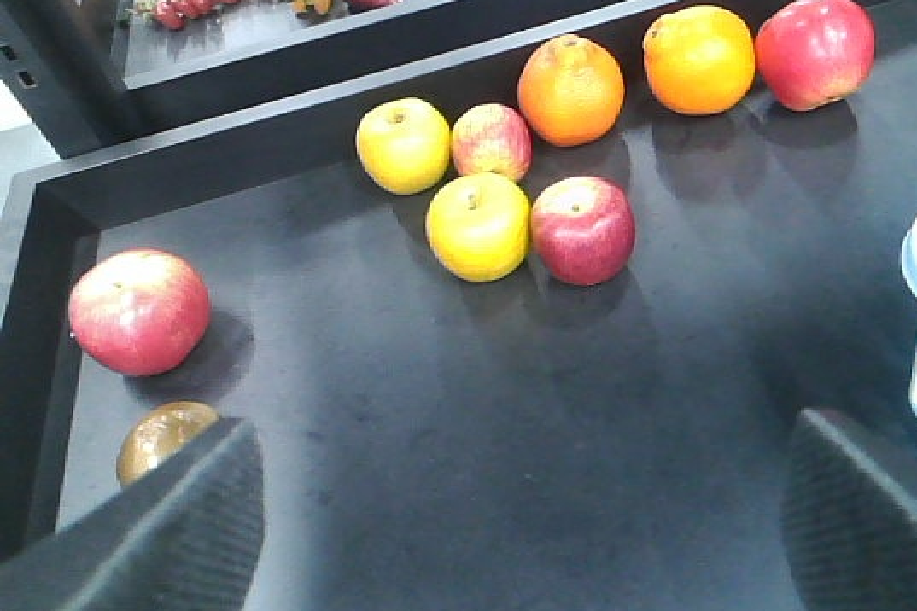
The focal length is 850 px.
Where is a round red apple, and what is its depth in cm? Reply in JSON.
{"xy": [139, 308], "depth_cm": 60.0}
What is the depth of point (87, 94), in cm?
74.4
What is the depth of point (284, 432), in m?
0.596
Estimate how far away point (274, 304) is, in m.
0.684
